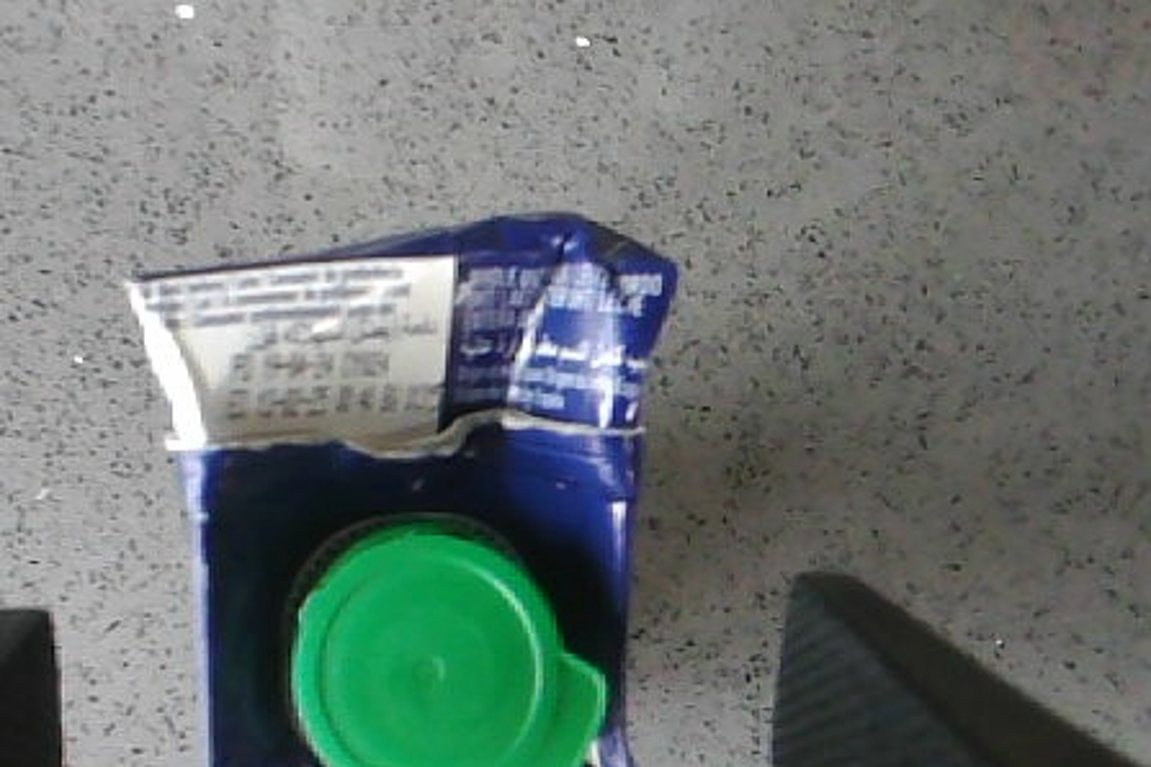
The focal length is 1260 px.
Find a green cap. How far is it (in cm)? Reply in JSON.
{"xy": [444, 701], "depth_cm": 14.8}
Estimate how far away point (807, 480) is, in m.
0.36
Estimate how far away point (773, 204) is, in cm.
37.9
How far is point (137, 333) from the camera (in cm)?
35.9
